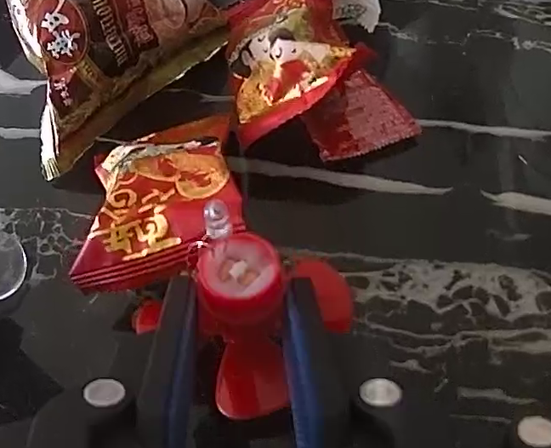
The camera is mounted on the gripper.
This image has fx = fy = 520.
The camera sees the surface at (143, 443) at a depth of 7.4 cm.
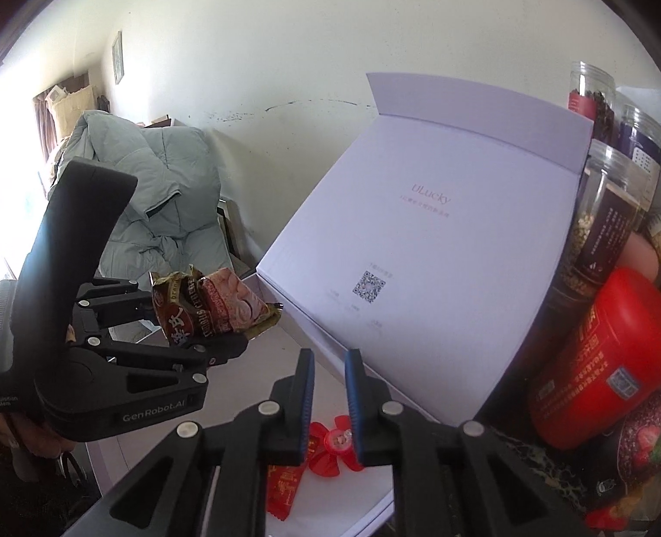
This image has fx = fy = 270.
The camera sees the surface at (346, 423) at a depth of 18.0 cm.
